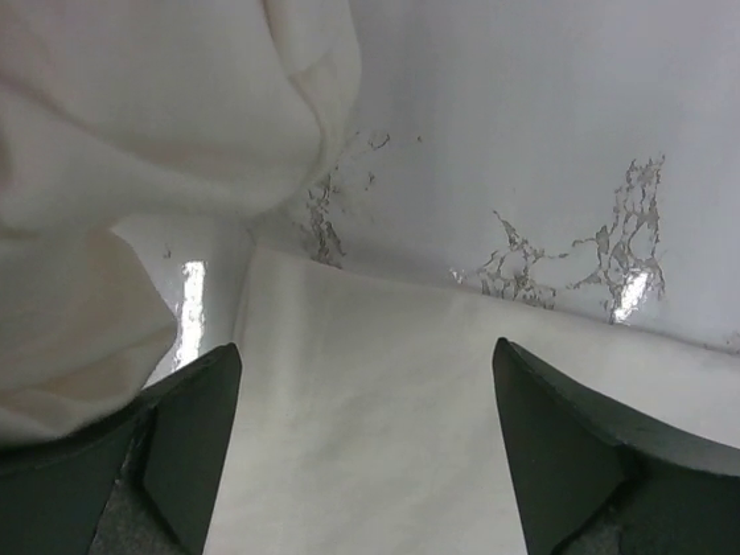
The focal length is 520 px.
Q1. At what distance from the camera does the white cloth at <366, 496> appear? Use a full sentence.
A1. The range from the camera to the white cloth at <366, 496> is 0.188 m.

